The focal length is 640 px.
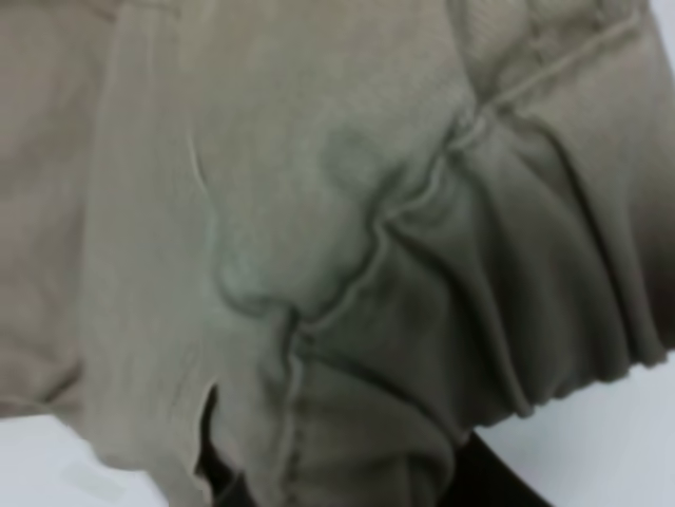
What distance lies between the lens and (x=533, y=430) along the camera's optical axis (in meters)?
0.395

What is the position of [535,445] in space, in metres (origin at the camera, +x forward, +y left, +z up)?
(0.398, -0.120, -0.117)

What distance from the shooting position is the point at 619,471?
16.75 inches

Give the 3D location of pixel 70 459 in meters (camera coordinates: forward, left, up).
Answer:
(0.305, 0.127, -0.097)

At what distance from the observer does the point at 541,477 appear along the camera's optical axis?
15.91 inches

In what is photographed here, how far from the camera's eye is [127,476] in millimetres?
313

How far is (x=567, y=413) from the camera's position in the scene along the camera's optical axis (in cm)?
40.2

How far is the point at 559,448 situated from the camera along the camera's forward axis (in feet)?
1.329

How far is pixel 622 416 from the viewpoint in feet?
1.371

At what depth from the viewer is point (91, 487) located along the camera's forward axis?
0.311 m

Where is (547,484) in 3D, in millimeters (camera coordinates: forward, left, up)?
(407, -130, -144)

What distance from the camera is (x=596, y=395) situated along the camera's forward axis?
40.7cm
